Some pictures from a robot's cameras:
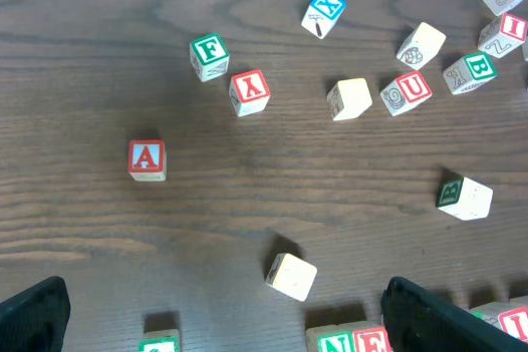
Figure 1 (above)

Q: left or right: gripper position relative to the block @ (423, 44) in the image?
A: left
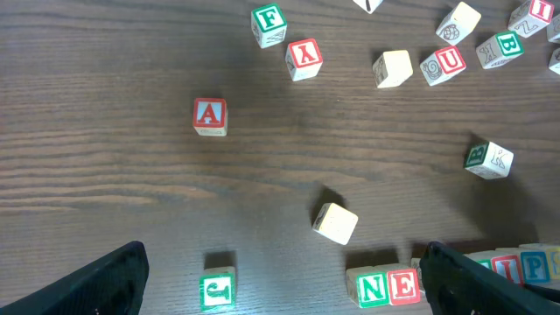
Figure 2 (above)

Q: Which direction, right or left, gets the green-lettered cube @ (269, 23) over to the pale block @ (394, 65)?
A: right
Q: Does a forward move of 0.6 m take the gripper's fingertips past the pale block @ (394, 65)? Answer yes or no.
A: Yes.
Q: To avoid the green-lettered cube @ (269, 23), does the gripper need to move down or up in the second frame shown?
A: down
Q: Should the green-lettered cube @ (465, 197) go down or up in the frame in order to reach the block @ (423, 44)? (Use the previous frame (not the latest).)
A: up
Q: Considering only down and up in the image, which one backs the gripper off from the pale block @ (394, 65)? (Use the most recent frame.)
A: down
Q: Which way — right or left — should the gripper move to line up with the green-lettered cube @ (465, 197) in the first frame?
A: right
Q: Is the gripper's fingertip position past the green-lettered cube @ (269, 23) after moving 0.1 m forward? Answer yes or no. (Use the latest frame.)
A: No.
